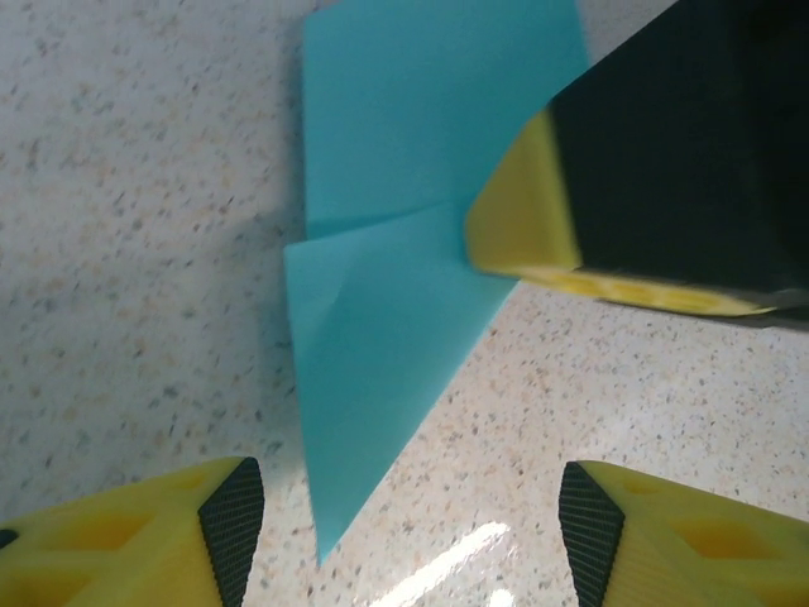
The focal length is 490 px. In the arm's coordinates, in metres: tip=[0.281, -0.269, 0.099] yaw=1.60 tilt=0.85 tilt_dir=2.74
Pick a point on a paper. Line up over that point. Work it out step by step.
Paper: pixel (422, 89)
Spot straight below the gripper: (323, 469)
Gap right in the picture: about 0.035 m
Gap up in the picture: about 0.152 m
Picture right, in the arm's axes = (cos(yaw), sin(yaw)) = (cos(1.60), sin(1.60)) = (-0.029, 1.000)
Picture up, in the arm's axes = (-sin(yaw), cos(yaw)) = (-1.000, -0.029)
Move = gap right * picture right + gap up * picture up = 0.035 * (-0.029, 1.000) + 0.152 * (-1.000, -0.029) = (-0.153, 0.031) m
Goal = tip + move = (0.281, -0.269) + (-0.153, 0.031) = (0.128, -0.238) m
Distance to move = sqrt((-0.153)^2 + 0.031^2) = 0.156 m
Lined up before moving (within 0.02 m)? 0.156 >= 0.02, so no
